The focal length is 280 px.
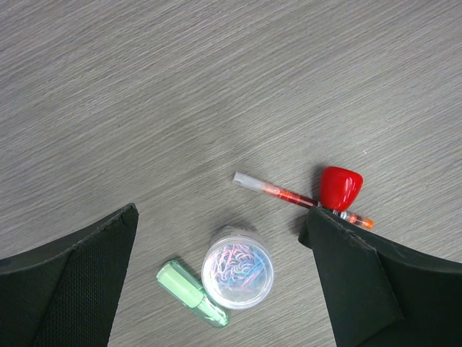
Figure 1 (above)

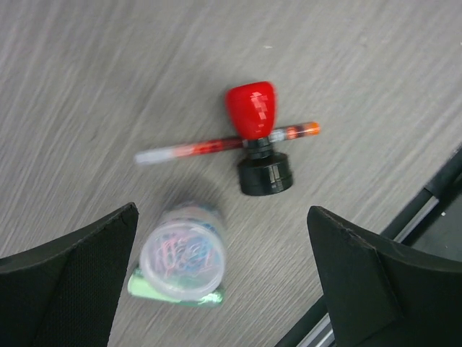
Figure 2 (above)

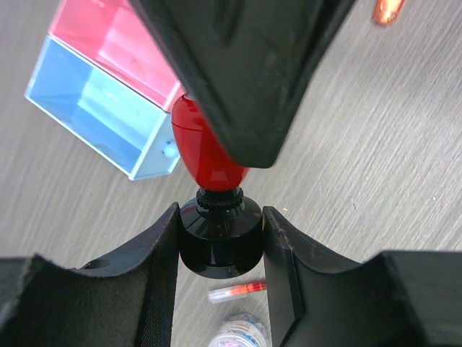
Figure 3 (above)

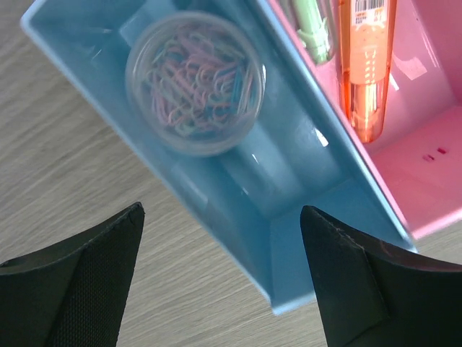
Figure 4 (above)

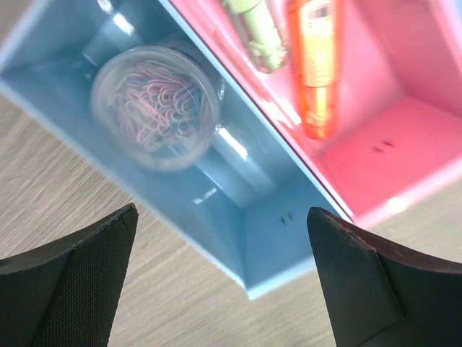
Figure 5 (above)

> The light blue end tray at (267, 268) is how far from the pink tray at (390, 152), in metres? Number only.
0.098
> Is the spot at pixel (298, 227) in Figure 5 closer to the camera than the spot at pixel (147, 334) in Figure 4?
yes
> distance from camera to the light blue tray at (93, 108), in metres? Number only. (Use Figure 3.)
0.370
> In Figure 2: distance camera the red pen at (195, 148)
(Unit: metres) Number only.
0.219
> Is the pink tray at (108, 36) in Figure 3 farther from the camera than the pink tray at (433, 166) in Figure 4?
yes
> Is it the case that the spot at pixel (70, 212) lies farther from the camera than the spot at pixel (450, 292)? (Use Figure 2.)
yes
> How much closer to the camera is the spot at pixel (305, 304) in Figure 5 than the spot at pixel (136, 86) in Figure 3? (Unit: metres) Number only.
0.052
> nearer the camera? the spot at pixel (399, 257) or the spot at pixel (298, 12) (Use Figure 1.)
spot at pixel (399, 257)
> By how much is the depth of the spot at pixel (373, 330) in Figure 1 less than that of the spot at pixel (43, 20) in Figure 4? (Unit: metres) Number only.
0.021
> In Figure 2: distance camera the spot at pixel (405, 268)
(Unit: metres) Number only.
0.071
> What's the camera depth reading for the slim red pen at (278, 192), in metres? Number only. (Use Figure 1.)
0.262
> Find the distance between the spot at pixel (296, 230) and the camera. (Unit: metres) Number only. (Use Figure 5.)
0.174
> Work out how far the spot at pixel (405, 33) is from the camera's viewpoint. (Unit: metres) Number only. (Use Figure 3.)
0.274
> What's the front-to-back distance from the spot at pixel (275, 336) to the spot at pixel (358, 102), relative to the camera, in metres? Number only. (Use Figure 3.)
0.180
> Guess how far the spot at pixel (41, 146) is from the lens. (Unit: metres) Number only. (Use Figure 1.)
0.270
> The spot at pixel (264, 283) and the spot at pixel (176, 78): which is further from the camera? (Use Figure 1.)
spot at pixel (176, 78)
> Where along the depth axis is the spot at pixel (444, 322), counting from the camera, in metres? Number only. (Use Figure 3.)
0.031
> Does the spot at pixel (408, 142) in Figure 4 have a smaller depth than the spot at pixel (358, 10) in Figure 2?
yes
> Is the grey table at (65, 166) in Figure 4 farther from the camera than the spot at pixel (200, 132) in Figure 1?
no
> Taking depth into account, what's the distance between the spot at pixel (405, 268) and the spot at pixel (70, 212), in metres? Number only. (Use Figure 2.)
0.248
